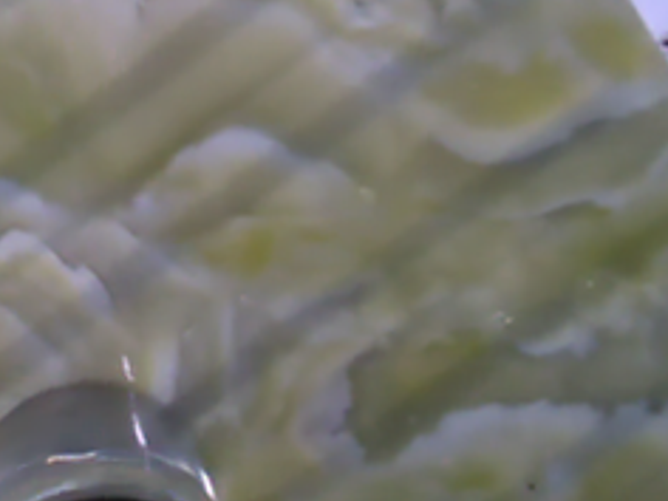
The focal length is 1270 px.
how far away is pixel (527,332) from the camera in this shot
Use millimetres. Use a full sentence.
Relative to the camera, pixel (527,332) sits at a depth of 363 millimetres.

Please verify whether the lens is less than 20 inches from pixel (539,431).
Yes

